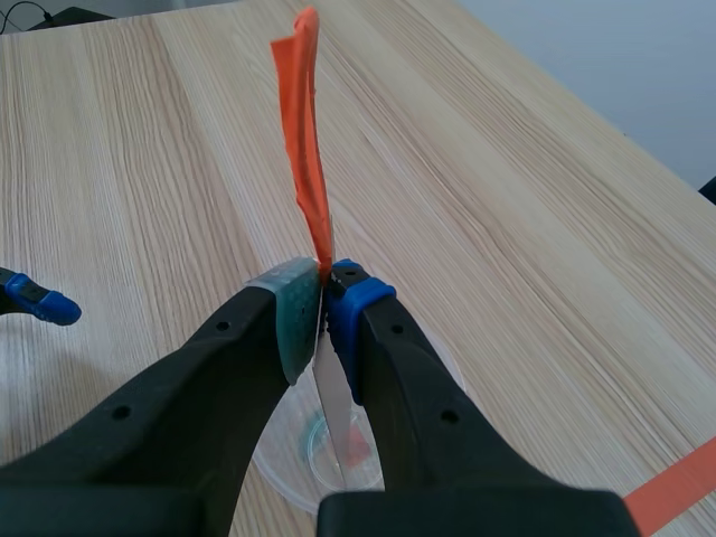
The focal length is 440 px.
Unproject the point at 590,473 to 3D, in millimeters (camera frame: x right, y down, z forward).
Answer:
(132, 122, 254)

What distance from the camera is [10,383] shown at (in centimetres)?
26.5

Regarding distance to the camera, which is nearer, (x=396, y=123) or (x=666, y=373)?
(x=666, y=373)

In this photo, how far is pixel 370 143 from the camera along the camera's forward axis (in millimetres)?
417

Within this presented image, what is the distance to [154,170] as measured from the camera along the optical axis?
0.378 m

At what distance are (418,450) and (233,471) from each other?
44 millimetres

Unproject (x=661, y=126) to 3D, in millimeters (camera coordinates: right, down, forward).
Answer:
(418, -196, 608)

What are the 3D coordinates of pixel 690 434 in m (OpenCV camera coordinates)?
(0.205, 0.106, 0.272)

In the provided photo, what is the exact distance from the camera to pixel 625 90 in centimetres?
62.3

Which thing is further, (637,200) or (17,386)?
(637,200)

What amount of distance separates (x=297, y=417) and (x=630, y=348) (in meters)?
0.234

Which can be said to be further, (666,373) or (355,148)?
(355,148)

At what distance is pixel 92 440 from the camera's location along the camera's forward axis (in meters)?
0.058

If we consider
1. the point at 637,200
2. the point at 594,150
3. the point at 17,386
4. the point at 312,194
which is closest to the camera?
the point at 312,194

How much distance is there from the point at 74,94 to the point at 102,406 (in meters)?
0.487

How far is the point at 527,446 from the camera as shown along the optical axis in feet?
0.858

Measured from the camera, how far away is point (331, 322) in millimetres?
117

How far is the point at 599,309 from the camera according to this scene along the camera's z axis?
323 mm

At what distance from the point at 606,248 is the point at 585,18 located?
429mm

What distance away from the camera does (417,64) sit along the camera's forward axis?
50.5 cm

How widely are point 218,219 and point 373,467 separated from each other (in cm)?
22.1

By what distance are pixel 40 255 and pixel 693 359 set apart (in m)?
0.477

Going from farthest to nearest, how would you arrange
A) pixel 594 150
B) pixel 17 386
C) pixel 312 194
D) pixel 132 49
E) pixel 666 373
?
pixel 132 49 > pixel 594 150 > pixel 666 373 > pixel 17 386 > pixel 312 194
